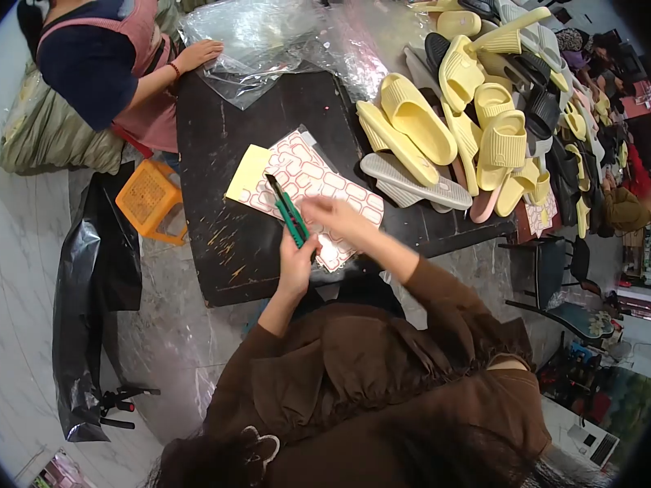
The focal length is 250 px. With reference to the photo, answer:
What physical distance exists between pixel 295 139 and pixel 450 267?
4.769 ft

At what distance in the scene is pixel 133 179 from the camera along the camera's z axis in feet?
2.785

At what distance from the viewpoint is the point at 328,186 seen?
0.550m

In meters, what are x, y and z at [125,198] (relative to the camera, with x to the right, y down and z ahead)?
(-0.915, -0.208, 0.856)

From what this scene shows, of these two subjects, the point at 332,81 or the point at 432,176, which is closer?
the point at 432,176

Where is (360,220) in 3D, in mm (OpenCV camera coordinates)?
(55, -37, 392)

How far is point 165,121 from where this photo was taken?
604 mm

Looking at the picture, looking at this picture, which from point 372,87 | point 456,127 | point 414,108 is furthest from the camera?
point 372,87

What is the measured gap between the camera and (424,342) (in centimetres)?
22.6

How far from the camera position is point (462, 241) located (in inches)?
25.21

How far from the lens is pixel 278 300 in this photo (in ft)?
1.296

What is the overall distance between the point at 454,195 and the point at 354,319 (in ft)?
1.378

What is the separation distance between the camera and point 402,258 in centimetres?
38.6

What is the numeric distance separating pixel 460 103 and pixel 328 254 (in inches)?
18.51

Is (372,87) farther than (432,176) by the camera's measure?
Yes

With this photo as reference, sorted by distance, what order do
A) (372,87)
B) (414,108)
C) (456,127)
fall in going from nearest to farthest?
1. (456,127)
2. (414,108)
3. (372,87)

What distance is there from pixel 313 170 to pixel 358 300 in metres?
0.419

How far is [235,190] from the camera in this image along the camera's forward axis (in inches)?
20.40

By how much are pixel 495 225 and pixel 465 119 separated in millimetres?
370

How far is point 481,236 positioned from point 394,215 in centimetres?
30.7

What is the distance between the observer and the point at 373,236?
15.28 inches

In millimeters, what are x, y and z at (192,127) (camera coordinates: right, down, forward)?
(-329, -292, 509)
